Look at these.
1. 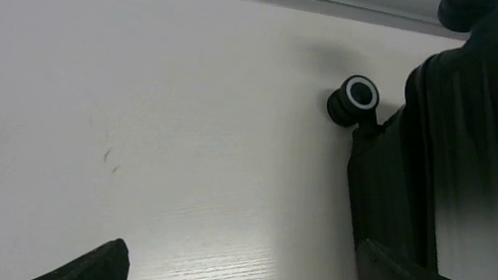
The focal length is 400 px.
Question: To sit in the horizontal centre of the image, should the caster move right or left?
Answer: Left

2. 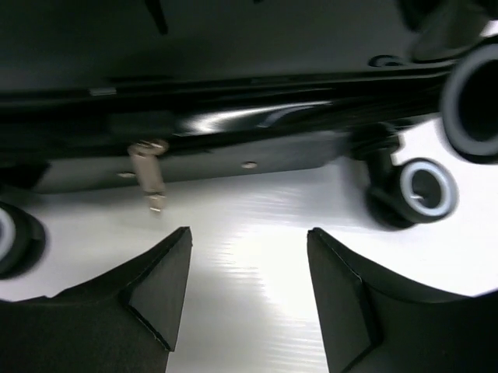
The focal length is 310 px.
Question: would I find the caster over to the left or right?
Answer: Left

